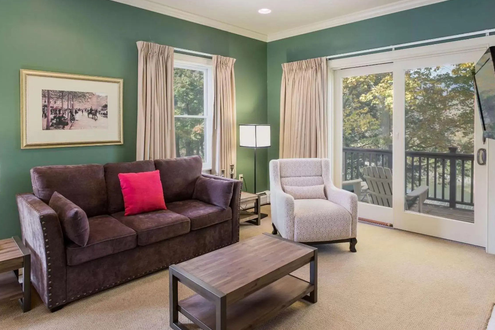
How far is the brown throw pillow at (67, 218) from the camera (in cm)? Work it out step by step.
Endpoints: (55, 191), (85, 246)
Actual size ≈ 42.5 cm
Size in the image = √((85 − 55)² + (246 − 191)²) = 63 px
Focal length ≈ 330 px
Depth = focal length × actual size ÷ size in the image = 330 × 42.5 ÷ 63 = 222.6 cm
